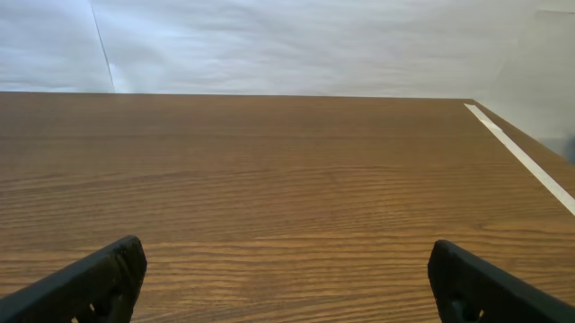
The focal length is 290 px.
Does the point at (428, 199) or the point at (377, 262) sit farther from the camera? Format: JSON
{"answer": "point at (428, 199)"}
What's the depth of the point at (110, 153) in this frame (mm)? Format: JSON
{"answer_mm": 416}
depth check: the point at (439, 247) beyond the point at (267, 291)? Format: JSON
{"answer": false}
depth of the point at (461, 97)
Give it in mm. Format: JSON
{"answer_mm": 667}
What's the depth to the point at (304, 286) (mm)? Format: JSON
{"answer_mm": 270}
